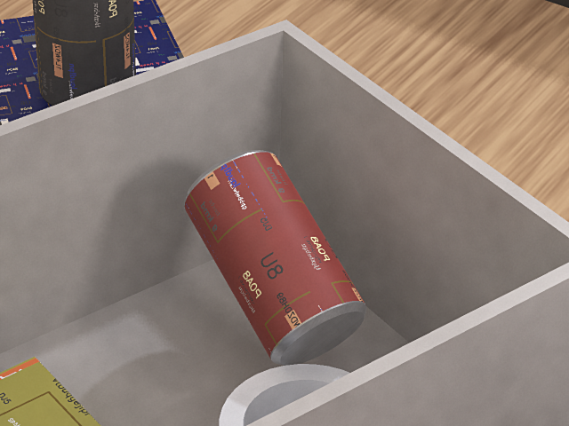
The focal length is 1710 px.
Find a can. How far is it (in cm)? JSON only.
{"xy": [274, 257], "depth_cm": 101.6}
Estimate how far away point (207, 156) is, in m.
1.13
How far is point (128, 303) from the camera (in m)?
1.15
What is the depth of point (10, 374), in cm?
106.0
